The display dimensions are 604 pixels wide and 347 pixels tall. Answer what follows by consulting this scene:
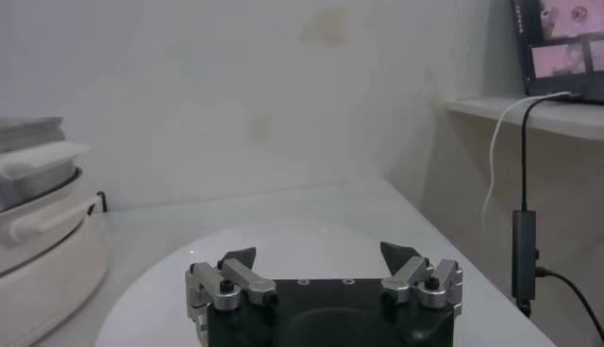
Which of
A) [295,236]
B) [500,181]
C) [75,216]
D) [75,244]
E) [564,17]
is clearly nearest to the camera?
[75,216]

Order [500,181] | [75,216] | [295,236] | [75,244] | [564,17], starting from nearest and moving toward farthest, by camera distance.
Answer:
[75,216]
[75,244]
[295,236]
[564,17]
[500,181]

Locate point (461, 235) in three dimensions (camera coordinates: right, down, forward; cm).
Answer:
(39.0, 13.9, 77.1)

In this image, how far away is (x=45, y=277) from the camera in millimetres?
333

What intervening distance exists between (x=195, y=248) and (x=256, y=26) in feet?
1.369

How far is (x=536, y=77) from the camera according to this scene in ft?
1.895

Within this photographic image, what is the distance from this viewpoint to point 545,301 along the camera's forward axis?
2.643 ft

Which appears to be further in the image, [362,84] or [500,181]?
[500,181]

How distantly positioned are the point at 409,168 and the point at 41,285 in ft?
2.152

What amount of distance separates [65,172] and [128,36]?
32.4 cm

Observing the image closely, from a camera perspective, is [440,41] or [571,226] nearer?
[440,41]

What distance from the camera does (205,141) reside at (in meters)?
0.638

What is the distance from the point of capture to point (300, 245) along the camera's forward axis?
448 mm

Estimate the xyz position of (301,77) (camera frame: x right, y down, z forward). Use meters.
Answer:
(-0.006, -0.204, 0.623)

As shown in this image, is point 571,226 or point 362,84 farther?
point 571,226

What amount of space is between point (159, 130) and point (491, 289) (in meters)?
0.613

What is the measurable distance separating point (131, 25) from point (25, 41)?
18.6cm

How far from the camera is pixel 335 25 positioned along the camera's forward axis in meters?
0.601

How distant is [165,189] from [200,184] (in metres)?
0.074

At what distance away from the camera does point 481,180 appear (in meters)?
0.733

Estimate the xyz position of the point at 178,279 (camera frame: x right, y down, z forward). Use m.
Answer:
(-0.159, 0.126, 0.392)

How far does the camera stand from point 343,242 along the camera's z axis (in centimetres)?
44.4

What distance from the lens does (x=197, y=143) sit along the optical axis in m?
0.638
